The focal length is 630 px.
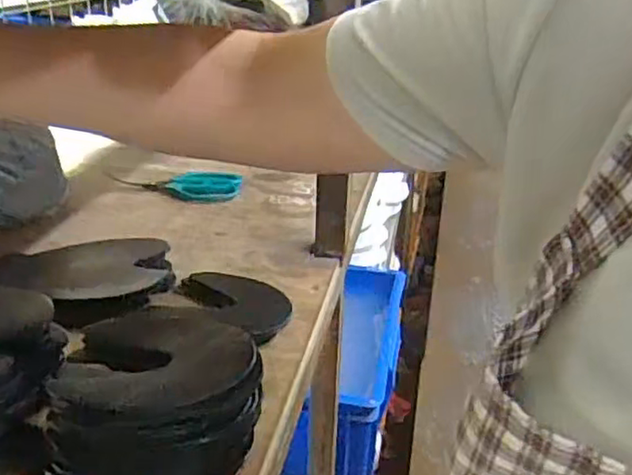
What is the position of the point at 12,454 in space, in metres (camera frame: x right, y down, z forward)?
(-0.167, 0.120, 0.347)

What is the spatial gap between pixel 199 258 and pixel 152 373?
0.265m

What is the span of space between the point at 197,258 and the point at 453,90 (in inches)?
14.98

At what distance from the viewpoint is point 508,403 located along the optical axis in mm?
198

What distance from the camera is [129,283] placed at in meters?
0.525

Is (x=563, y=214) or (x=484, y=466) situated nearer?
(x=484, y=466)

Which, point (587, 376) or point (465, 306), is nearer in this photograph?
point (587, 376)

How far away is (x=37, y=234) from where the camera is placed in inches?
25.92

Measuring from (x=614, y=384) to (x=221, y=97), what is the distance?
256 millimetres

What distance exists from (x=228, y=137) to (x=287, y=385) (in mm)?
176

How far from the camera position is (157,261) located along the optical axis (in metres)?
0.560

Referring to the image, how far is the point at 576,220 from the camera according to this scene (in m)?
0.243

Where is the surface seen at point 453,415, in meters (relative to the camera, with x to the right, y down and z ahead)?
(0.419, 0.546, 1.908)

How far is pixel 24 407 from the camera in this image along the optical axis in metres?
0.347

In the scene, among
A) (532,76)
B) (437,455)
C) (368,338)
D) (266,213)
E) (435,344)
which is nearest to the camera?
(532,76)

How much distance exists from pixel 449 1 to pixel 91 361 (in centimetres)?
27.3

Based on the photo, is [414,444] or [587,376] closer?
[587,376]

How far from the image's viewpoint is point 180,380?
0.345 m

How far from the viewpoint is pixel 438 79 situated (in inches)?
11.19

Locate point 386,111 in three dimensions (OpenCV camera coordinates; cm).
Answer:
(3.5, -6.1, 31.3)

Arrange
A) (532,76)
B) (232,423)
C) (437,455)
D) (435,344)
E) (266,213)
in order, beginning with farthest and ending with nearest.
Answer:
(435,344)
(437,455)
(266,213)
(232,423)
(532,76)

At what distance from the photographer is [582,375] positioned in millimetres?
221

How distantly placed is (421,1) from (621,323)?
6.58 inches
